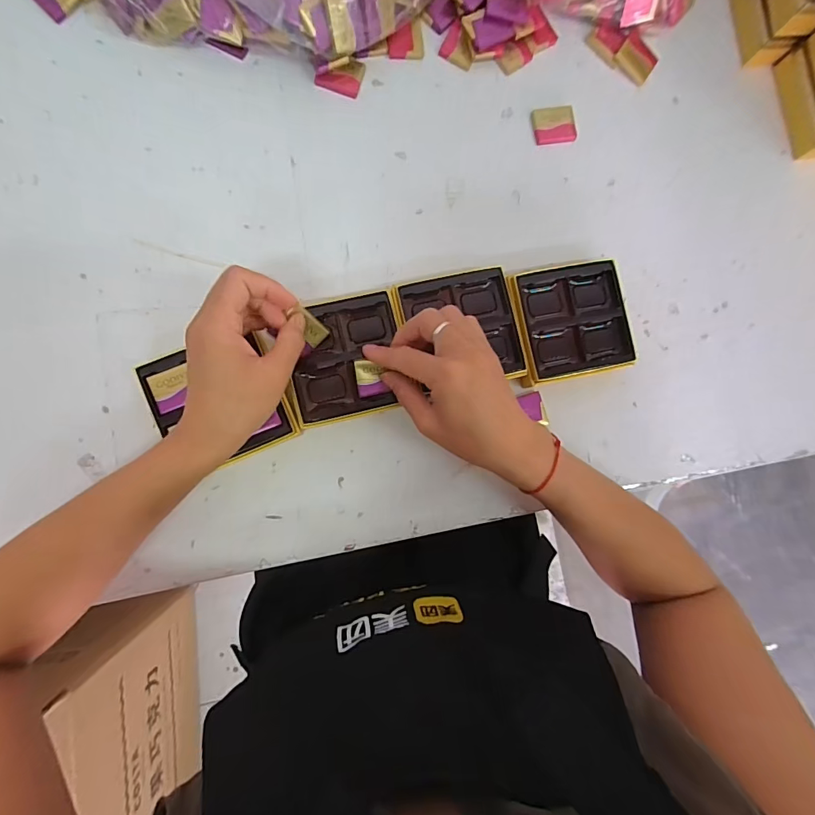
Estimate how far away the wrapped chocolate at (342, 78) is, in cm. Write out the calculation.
Endpoints: (316, 70), (361, 85)
Real size ≈ 4.3 cm
Size in pixels = √((361 − 316)² + (85 − 70)²) = 47 px
Focal length ≈ 430 px
Distance = focal length × real size / size in pixels = 430 × 4.3 / 47 = 39.3 cm
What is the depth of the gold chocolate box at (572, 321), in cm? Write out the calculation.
Endpoints: (562, 265), (585, 373)
Real size ≈ 9.8 cm
Size in pixels = √((585 − 562)² + (373 − 265)²) = 110 px
Distance = focal length × real size / size in pixels = 430 × 9.8 / 110 = 38.3 cm
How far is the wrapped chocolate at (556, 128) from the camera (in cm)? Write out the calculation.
Endpoints: (531, 128), (575, 123)
Real size ≈ 4.2 cm
Size in pixels = √((575 − 531)² + (128 − 123)²) = 44 px
Distance = focal length × real size / size in pixels = 430 × 4.2 / 44 = 41.0 cm
